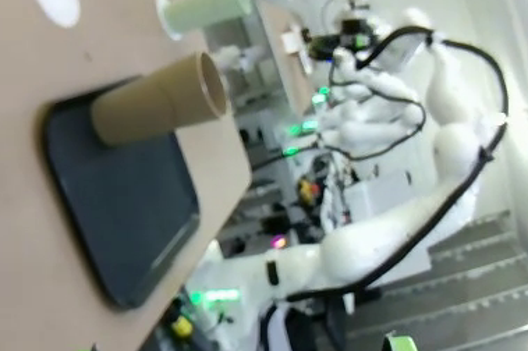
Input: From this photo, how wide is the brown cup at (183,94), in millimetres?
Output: 70 mm
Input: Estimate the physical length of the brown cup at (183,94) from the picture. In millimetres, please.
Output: 169 mm
